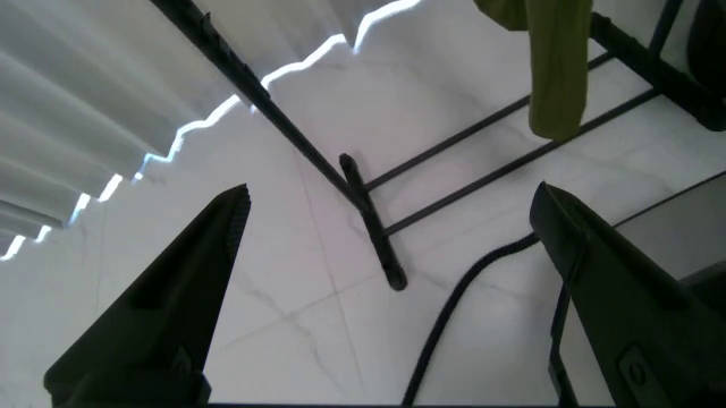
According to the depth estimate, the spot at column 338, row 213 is nine hundred seventy-one millimetres from the camera.
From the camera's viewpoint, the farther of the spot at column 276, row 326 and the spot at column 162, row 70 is the spot at column 162, row 70.
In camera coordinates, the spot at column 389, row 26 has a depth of one thousand one hundred ninety-nine millimetres.
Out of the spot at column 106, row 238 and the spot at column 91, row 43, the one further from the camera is the spot at column 106, row 238.
